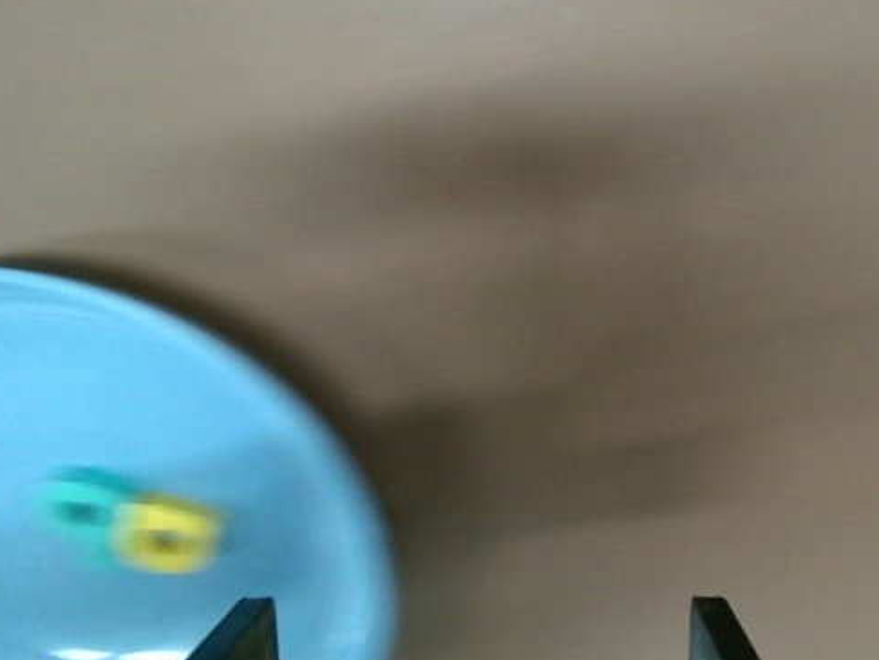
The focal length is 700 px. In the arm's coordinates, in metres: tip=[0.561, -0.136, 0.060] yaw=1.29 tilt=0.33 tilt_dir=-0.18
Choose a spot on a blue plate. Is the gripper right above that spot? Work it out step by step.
Blue plate: at (84, 386)
Going straight down, the gripper lands at: (489, 460)
Error right in the picture: about -0.116 m
Error up in the picture: about 0.034 m
Picture right, in the arm's axes = (cos(yaw), sin(yaw)) = (cos(1.29), sin(1.29)) = (0.277, 0.961)
Picture up, in the arm's axes = (-sin(yaw), cos(yaw)) = (-0.961, 0.277)
Move = error right * picture right + error up * picture up = -0.116 * (0.277, 0.961) + 0.034 * (-0.961, 0.277) = (-0.065, -0.102) m
Target = tip + move = (0.561, -0.136) + (-0.065, -0.102) = (0.496, -0.238) m
Length of the move = sqrt((-0.065)^2 + (-0.102)^2) = 0.121 m
Lined up (within 0.02 m)? 0.121 >= 0.02, so no
